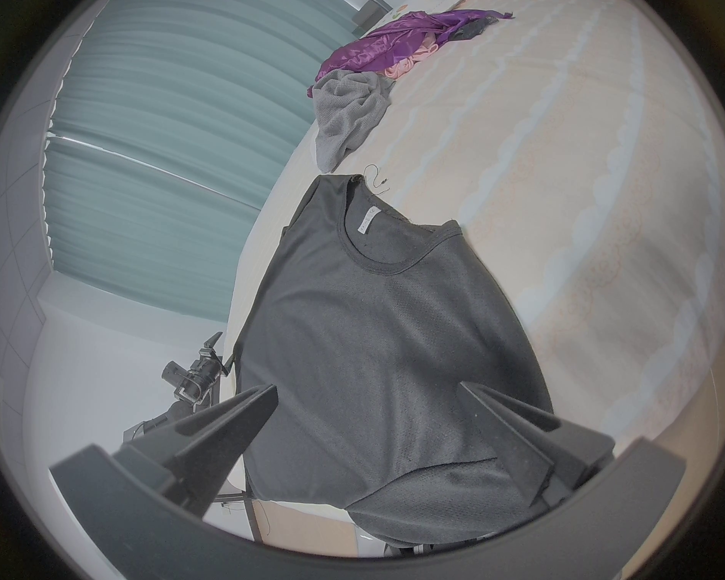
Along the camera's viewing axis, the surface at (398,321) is 15 cm out.
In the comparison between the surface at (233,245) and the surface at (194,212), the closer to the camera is the surface at (194,212).
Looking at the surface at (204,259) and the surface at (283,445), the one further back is the surface at (204,259).
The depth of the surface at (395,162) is 21 cm.
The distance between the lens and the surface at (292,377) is 25 cm.
